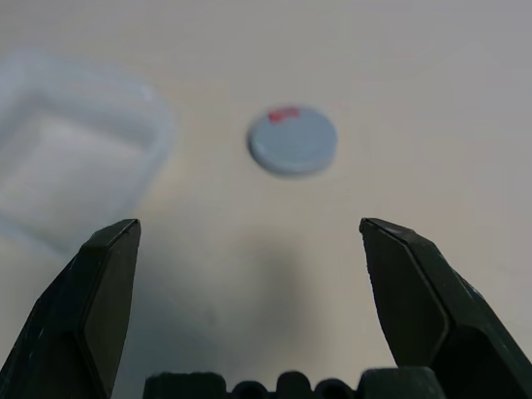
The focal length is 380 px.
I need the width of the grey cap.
5.4 cm

